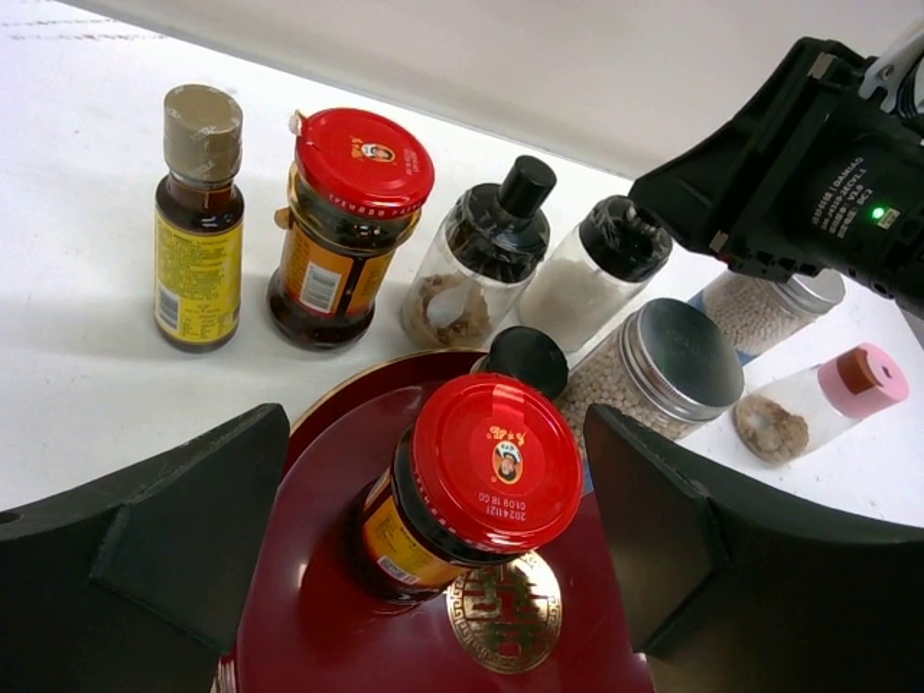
Prompt: Please report the distance between the fingertips and the yellow-labelled bottle at x=197, y=217.
Response: 158 mm

Prompt: If I wanted my jaws lined up with the dark-red plate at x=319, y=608, how far would I slide sideways?
Response: Left 60 mm

Prompt: In the left-right direction, how far is the red-lidded jar from the fingers?
Response: Right 16 mm

Prompt: How far ahead of the fingertips is the white-bodied bottle at x=592, y=276, measured along the gripper's pointing direction?
Response: 190 mm

Prompt: which way to nudge the arm for the small black-capped bottle at x=527, y=363, left or right
Response: Right

Prompt: Whether the pink-capped bottle at x=823, y=406 is to the gripper's right.
Response: Yep

Prompt: How far is the silver-lidded cylinder from my fingertips?
Response: 121 mm

